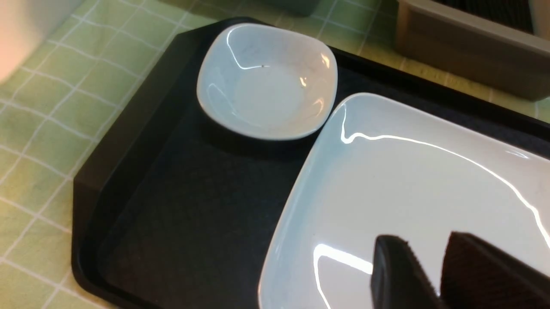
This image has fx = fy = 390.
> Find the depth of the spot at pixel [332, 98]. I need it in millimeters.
358 millimeters
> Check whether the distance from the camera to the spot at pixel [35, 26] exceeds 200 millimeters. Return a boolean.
True
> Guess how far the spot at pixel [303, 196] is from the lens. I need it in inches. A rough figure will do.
13 inches
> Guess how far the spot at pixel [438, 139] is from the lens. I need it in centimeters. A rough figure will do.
37 centimeters
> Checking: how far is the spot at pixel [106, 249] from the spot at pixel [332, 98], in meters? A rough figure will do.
0.23 meters
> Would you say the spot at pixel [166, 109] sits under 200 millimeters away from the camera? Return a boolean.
False
